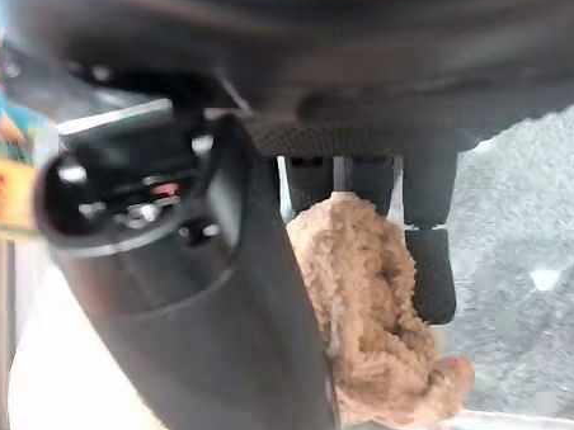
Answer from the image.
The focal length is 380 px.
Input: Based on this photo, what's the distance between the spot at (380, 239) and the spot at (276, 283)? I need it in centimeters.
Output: 6.0
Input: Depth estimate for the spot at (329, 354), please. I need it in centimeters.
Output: 9.5
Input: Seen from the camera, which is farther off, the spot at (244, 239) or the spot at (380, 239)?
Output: spot at (380, 239)
